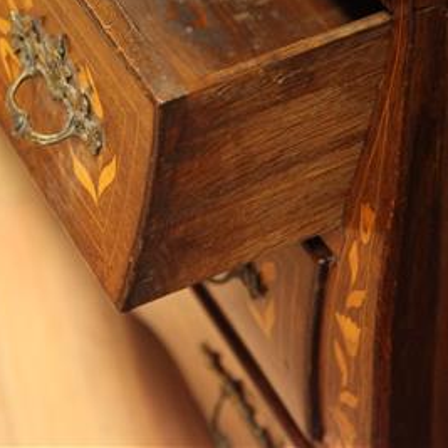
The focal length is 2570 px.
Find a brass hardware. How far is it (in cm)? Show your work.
Location: (57, 84)
Edge pixels: (14, 10), (93, 153)
Size in the image = sqrt((93 - 14)^2 + (153 - 10)^2) = 163 px
Actual size: about 9.2 cm
Distance = focal length * actual size / size in the image = 2570 * 9.2 / 163 = 145.1 cm
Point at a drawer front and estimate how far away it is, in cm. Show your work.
Location: (282, 321)
Edge pixels: (269, 254), (309, 437)
Size in the image = sqrt((309 - 269)^2 + (437 - 254)^2) = 187 px
Actual size: about 11.9 cm
Distance = focal length * actual size / size in the image = 2570 * 11.9 / 187 = 163.5 cm
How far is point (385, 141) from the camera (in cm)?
141.2
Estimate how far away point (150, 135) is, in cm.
134.9
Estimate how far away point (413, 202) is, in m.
1.432
